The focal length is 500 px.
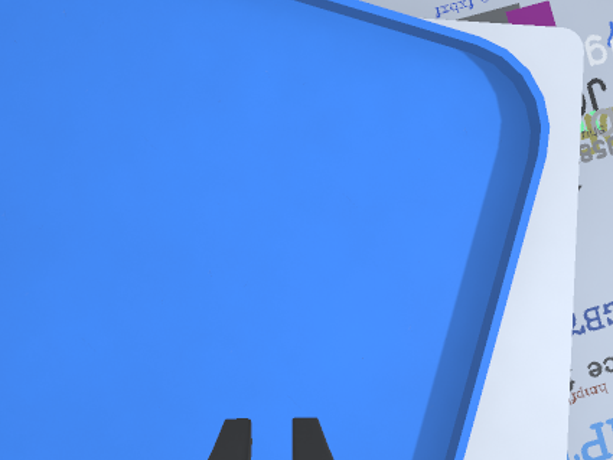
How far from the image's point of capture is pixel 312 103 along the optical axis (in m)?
0.203

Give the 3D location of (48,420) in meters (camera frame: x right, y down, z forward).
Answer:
(-0.103, 0.076, 0.195)

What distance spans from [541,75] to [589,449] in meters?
0.159

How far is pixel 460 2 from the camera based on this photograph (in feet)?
0.698

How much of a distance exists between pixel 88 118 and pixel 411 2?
142 mm

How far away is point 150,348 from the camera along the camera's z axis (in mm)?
198

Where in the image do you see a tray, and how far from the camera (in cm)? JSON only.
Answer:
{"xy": [208, 231], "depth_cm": 20.0}

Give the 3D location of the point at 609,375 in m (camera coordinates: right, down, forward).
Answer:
(0.128, 0.062, 0.213)

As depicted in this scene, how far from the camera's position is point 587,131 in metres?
0.214

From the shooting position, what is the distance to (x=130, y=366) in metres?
0.197

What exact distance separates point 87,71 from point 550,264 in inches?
8.12

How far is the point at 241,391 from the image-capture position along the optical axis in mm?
199

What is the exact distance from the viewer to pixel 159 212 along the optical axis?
7.84 inches

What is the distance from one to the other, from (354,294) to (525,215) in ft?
0.245

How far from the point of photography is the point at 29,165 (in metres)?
0.197
